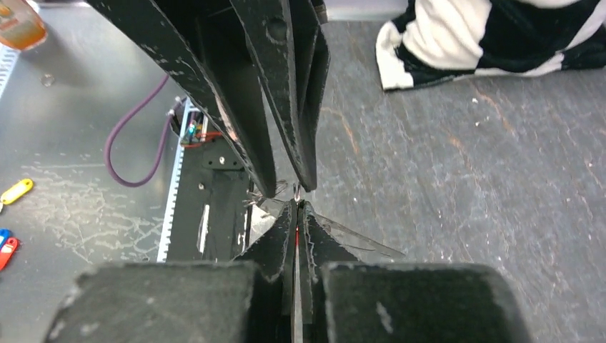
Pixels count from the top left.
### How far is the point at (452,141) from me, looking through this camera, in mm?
About 517 millimetres

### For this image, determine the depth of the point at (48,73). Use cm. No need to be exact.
About 57 centimetres

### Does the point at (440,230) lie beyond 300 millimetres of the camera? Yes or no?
Yes

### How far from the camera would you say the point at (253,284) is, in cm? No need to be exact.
About 3 centimetres

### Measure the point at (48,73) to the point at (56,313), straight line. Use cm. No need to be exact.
About 42 centimetres

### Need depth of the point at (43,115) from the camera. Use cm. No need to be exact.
About 54 centimetres

